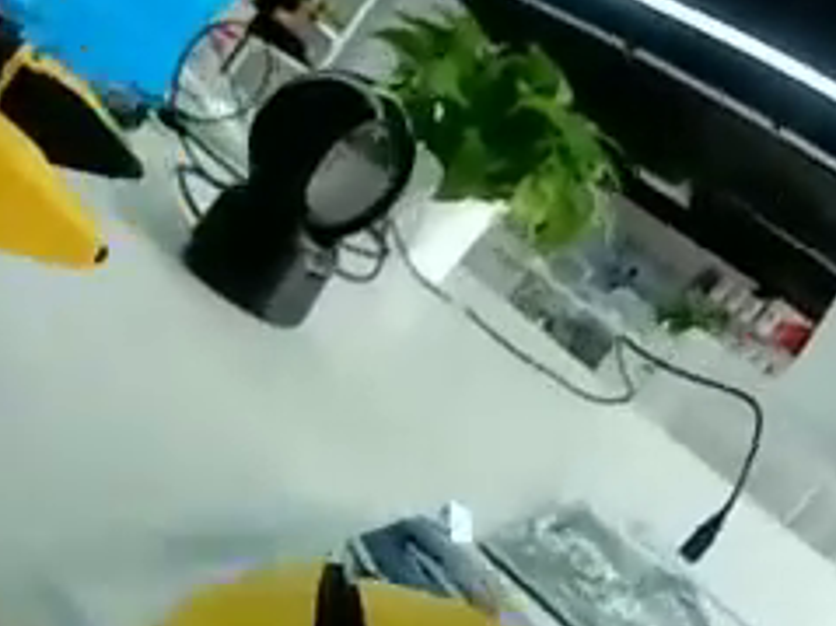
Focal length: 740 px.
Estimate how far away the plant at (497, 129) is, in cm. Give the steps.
Real size ~ 33.4 cm
Edges: (425, 18), (571, 244)
Size in pixels = sqrt((571 - 425)**2 + (244 - 18)**2) = 269 px
Depth = focal length * real size / size in pixels = 740 * 33.4 / 269 = 91.9 cm
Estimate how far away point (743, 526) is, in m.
0.668
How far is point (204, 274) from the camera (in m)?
0.387
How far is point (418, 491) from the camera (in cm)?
31.4
